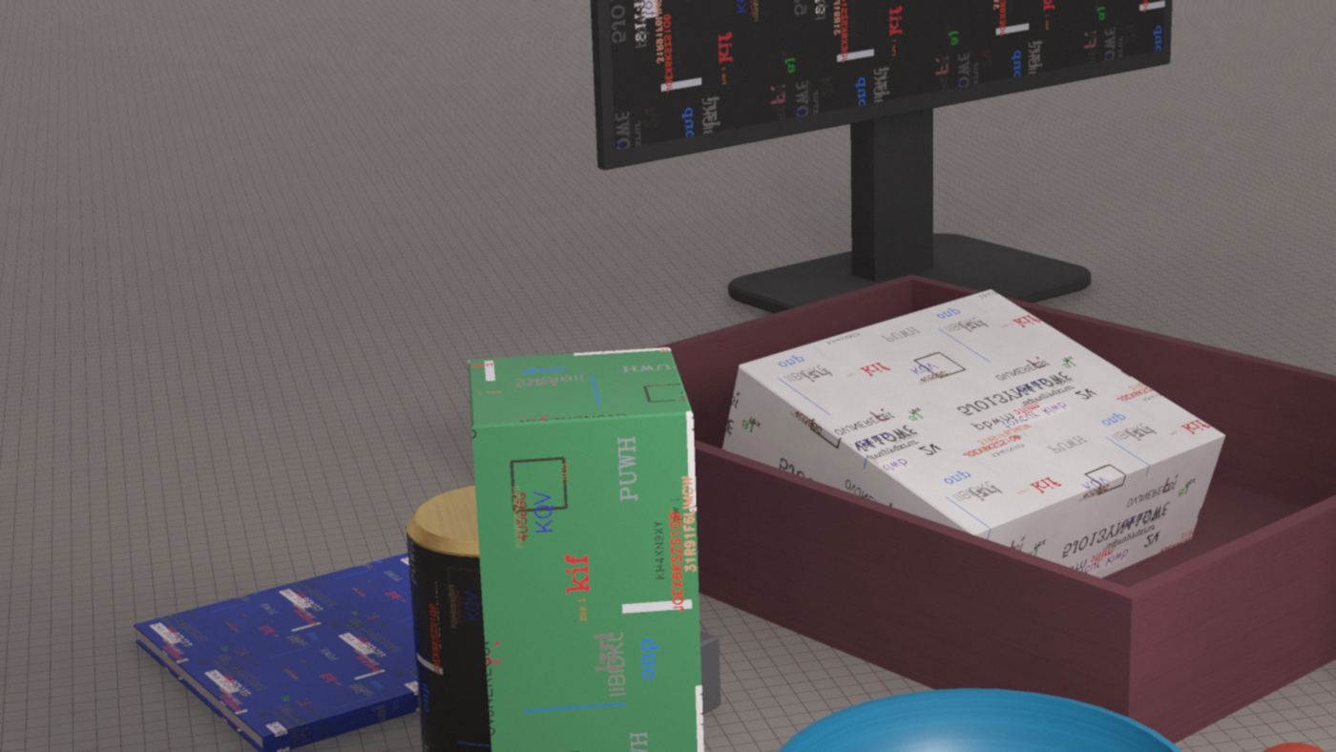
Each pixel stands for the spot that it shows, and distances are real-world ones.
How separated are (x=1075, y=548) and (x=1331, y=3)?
1893 mm

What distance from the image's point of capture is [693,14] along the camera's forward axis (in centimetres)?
146.3

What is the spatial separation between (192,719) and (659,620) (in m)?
0.321

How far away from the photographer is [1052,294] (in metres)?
1.600

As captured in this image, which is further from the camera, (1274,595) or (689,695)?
(1274,595)

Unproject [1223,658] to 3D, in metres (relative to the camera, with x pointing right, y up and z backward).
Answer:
(0.234, -0.119, -0.969)

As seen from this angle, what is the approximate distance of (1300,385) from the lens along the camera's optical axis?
3.890ft

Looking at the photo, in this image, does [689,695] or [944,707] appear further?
[944,707]

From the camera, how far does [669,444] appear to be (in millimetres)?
756

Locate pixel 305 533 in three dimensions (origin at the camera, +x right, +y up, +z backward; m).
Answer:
(-0.192, -0.084, -1.221)

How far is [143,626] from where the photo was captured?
1.087 m

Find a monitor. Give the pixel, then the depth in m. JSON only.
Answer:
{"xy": [868, 84], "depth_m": 1.564}

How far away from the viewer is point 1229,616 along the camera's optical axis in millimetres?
965

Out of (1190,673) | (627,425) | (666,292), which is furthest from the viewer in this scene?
(666,292)

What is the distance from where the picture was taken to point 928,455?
107.1cm

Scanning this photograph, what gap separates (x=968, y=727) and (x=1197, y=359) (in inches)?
15.51

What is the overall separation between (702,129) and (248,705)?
1.997ft

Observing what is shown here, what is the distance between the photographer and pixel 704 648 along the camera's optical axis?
98.9 centimetres
